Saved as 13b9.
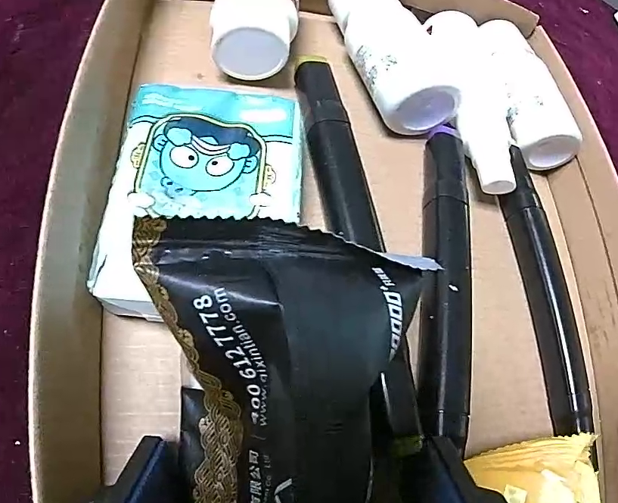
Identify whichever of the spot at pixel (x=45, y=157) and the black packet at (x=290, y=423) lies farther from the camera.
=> spot at pixel (x=45, y=157)
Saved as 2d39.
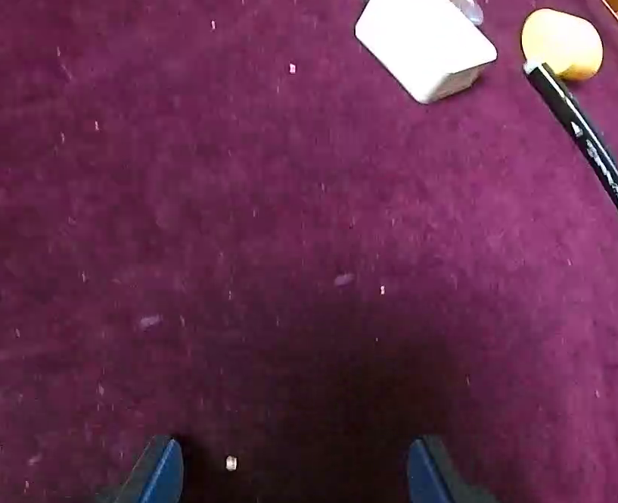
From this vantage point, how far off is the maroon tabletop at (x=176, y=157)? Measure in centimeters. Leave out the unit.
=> 14.8
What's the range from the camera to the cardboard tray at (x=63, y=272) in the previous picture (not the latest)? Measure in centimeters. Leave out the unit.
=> 10.2
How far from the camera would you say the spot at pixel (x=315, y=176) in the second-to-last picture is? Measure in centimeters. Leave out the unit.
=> 16.1
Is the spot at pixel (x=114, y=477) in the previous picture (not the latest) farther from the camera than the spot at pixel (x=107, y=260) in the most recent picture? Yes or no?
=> No
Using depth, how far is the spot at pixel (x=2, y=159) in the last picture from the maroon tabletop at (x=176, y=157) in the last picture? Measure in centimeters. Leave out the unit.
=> 6.1
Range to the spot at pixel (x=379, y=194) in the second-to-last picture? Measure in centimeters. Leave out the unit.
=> 16.9
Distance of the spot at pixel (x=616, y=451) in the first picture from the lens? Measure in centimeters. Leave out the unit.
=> 15.1
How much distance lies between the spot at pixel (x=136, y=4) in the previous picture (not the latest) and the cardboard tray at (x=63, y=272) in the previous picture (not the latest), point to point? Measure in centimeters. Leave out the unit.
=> 12.4
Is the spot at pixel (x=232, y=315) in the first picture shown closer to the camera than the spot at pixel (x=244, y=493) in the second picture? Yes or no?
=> Yes
